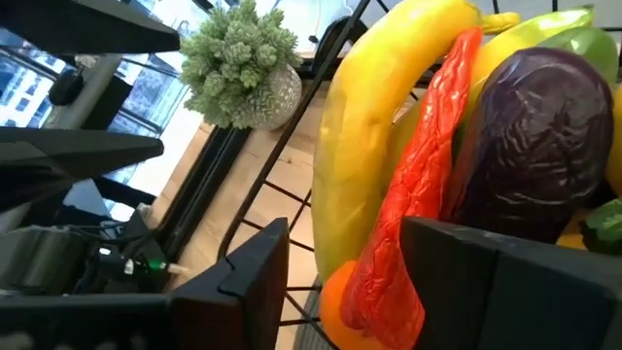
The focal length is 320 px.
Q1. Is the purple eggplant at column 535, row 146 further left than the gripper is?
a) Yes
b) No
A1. b)

